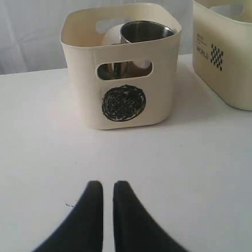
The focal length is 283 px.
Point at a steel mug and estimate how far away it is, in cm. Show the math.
Position in the image: (142, 31)
Edges: (120, 33), (169, 28)
Span in pixels = √((169 − 120)² + (33 − 28)²) = 49 px
True span ≈ 7.7 cm
Depth = focal length × true span / span in pixels = 283 × 7.7 / 49 = 44.5 cm
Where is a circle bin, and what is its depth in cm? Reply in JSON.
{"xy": [119, 69], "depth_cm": 43.7}
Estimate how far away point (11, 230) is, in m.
0.334
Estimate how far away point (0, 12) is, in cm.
69.5
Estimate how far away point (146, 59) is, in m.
0.377
